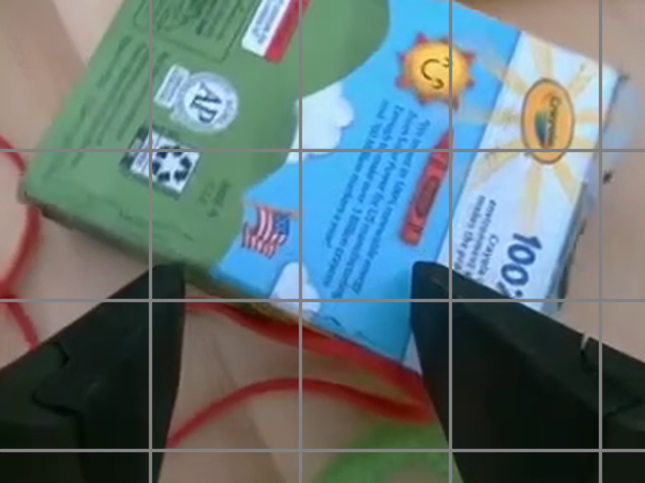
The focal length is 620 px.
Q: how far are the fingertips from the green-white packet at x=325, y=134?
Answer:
30 millimetres
